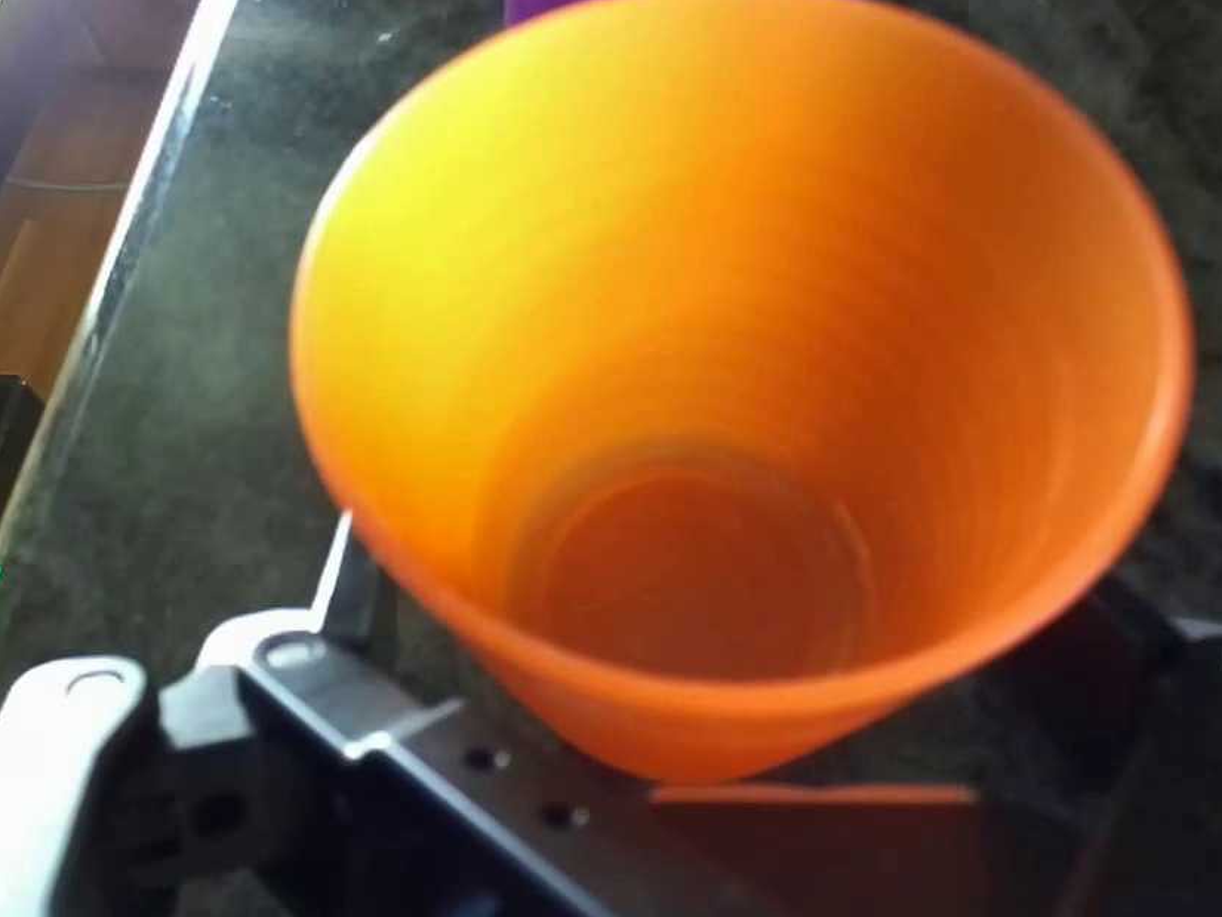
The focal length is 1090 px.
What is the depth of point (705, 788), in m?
0.15
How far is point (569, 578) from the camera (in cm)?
17.2
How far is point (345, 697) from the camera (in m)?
0.11
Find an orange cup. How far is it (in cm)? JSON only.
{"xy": [738, 347], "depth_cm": 15.7}
